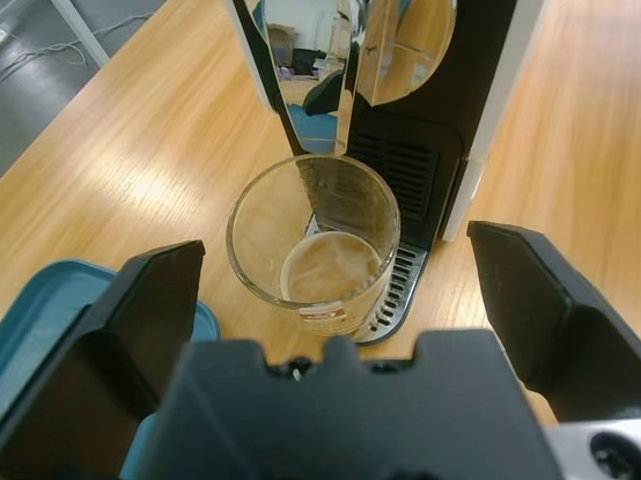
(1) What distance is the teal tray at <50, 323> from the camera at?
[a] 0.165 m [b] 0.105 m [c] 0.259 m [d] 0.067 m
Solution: [c] 0.259 m
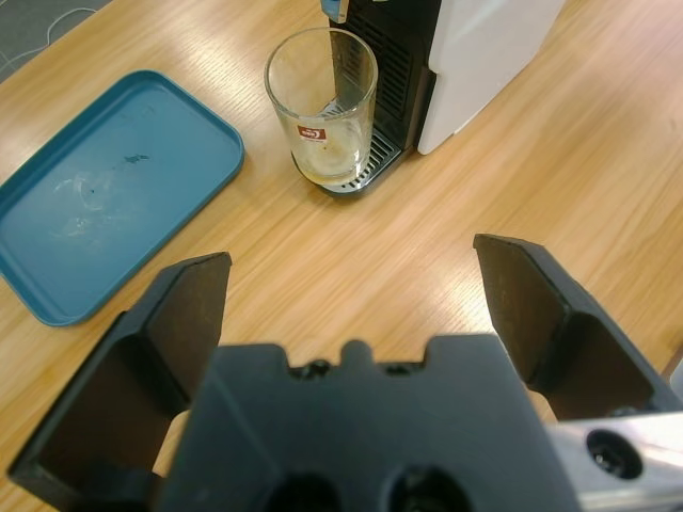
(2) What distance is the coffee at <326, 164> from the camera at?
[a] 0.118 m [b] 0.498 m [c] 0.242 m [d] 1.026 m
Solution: [c] 0.242 m
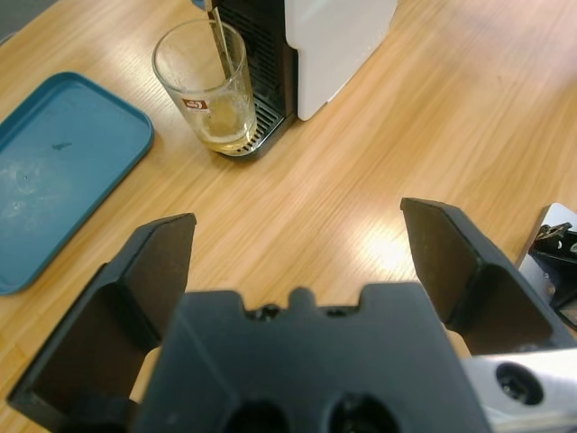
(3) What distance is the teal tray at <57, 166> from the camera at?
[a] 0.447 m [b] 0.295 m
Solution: [b] 0.295 m
